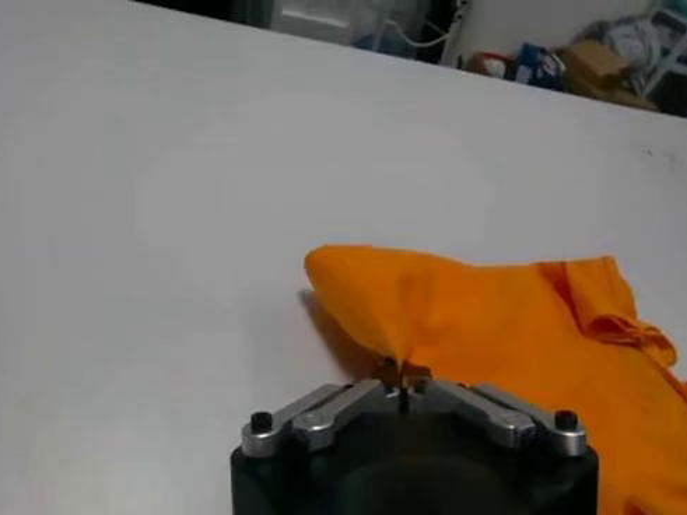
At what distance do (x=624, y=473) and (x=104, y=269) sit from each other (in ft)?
1.012

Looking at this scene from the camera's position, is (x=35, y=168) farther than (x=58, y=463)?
Yes

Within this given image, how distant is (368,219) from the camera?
34.4cm

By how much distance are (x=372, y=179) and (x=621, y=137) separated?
18.97 inches

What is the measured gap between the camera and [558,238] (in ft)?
1.324

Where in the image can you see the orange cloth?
[407,357]

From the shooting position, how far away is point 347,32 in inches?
62.82

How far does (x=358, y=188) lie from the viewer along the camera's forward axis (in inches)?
14.40

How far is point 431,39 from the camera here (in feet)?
6.221

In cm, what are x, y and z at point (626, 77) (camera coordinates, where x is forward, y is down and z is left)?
(221.7, -90.9, -143.0)

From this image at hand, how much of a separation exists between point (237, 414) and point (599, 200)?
443mm

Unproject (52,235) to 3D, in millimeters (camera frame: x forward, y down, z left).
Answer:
(256, -12, 155)

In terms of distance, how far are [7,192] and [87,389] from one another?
13.4 cm

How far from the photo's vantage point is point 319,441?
0.161 m

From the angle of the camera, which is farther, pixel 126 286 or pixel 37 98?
pixel 37 98

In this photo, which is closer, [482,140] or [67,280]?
[67,280]

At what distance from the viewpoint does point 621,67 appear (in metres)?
2.107

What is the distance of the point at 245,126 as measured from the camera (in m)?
0.380
